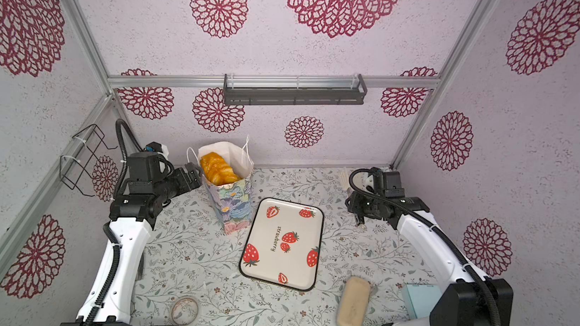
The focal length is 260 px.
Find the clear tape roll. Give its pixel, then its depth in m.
(186, 308), 0.843 m
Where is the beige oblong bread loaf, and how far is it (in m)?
(355, 295), 0.838 m
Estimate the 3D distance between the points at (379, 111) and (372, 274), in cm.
63.9
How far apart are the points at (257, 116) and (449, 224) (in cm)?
82.1
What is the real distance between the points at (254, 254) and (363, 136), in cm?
70.2
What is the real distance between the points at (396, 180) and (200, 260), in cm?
68.3
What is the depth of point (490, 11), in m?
0.766
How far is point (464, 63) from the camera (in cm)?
87.0
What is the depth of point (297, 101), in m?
0.896
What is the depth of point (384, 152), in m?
1.239
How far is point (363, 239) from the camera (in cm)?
100.5
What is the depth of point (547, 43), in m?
0.621
